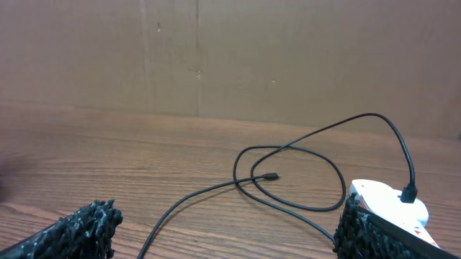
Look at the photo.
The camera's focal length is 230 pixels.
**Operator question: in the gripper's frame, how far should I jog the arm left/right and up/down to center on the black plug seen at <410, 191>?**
Right 21.5 cm, then down 11.0 cm.

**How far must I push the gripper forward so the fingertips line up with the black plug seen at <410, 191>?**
14.8 cm.

